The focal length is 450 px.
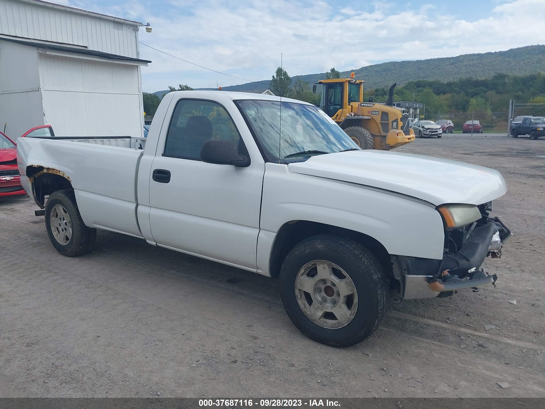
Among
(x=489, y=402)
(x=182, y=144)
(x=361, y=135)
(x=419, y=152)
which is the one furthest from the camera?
(x=419, y=152)

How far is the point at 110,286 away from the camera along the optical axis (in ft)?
15.6

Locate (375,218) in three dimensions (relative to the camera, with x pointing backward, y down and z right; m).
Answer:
(-3.18, 0.10, 0.74)

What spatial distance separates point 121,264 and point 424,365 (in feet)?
12.2

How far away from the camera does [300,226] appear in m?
3.79

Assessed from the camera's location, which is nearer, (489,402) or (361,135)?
(489,402)

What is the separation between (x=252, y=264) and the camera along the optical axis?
154 inches

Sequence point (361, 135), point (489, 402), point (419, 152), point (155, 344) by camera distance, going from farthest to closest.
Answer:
point (419, 152), point (361, 135), point (155, 344), point (489, 402)

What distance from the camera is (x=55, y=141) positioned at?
5520mm

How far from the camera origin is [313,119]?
4.70 m

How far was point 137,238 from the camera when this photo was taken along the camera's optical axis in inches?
229

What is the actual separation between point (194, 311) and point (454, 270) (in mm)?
2308

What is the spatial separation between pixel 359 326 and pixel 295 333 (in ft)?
2.16

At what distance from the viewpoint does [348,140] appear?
486 cm

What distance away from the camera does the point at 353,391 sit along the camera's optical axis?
297cm

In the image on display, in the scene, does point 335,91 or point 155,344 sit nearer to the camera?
point 155,344

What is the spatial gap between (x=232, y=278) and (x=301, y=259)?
1694 millimetres

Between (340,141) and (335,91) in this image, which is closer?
(340,141)

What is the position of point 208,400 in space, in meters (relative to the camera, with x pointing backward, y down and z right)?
(-2.89, 1.27, -0.41)

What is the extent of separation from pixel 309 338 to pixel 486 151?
65.3 feet

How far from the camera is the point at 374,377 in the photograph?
3117 millimetres

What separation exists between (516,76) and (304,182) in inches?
3305

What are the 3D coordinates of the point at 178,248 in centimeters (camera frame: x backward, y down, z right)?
(-446, 44, -94)
